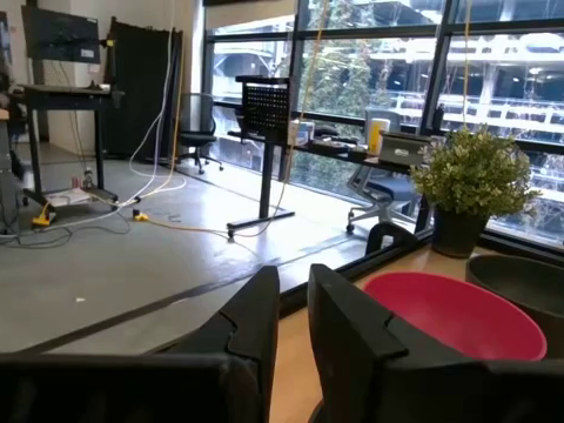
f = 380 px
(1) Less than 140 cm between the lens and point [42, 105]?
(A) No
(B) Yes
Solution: A
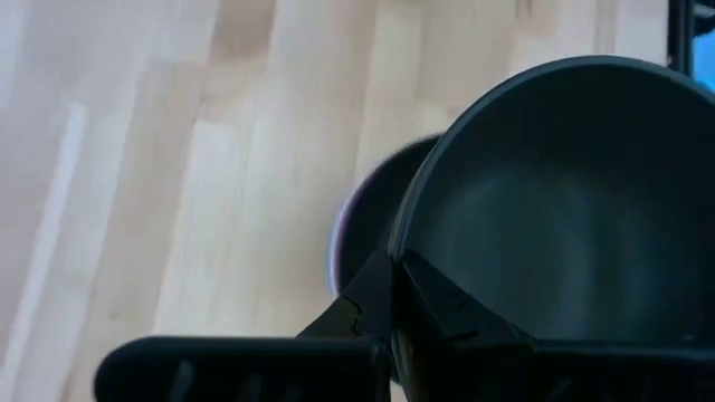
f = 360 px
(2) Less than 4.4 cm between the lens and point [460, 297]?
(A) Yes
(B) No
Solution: B
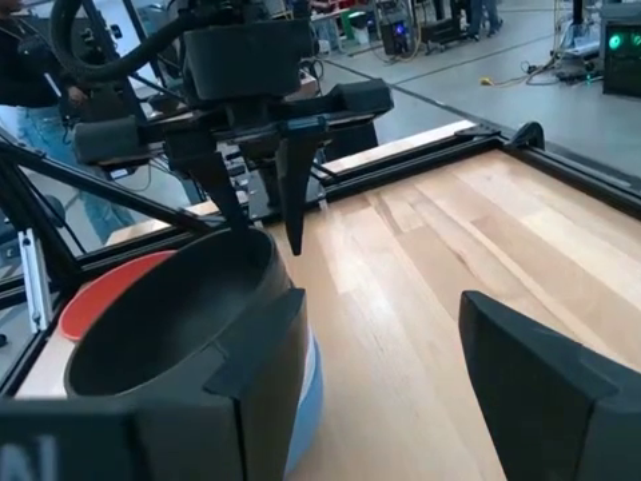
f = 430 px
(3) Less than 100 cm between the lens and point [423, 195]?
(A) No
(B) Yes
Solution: B
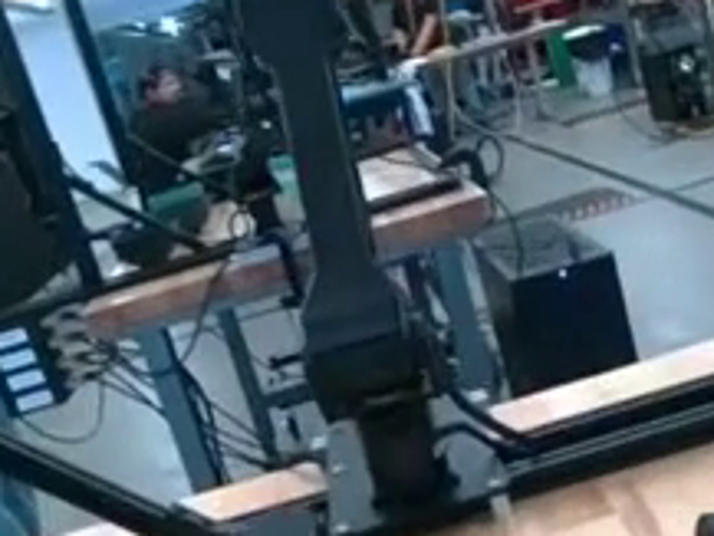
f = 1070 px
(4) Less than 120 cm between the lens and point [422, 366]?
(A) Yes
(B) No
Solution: A
